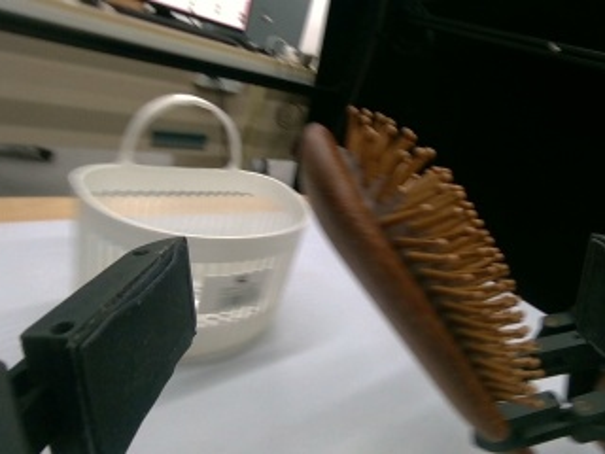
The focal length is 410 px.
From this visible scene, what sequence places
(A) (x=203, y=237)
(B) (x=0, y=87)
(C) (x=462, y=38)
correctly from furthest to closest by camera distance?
(C) (x=462, y=38) → (B) (x=0, y=87) → (A) (x=203, y=237)

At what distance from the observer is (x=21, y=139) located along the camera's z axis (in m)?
1.293

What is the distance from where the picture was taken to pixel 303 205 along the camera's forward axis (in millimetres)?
330

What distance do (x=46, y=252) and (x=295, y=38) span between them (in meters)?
5.255

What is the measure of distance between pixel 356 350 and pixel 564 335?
0.173 metres

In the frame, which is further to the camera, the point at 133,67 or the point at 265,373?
the point at 133,67

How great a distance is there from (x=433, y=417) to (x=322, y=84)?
4.417 feet

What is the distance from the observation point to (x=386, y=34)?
143.0 cm

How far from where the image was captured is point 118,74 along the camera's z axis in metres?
1.338

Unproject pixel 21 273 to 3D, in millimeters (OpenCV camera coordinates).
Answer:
(-211, 35, 330)

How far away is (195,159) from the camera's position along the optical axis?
1.658 meters

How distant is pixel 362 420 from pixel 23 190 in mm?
1821

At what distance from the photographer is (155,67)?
54.69 inches

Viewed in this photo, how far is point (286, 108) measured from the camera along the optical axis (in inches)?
69.61

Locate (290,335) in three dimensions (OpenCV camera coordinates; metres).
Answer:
(-0.009, 0.090, 0.341)

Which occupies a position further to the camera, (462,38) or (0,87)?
(462,38)

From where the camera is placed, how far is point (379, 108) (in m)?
1.561
